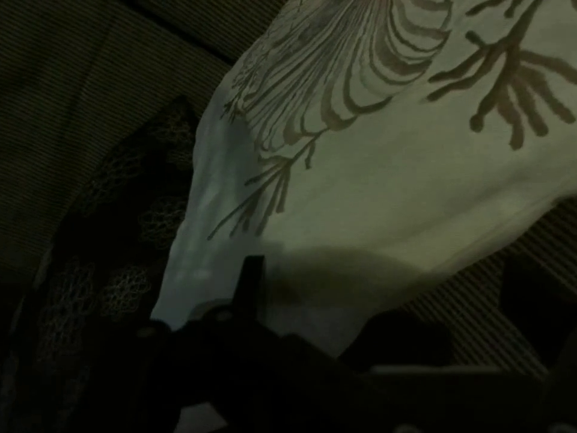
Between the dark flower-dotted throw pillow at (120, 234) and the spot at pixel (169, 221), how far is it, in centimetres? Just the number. 5.2
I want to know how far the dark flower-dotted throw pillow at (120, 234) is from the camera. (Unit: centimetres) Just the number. 41.2
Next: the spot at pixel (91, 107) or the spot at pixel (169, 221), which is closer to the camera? spot at pixel (169, 221)
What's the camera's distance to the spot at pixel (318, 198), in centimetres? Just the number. 16.4
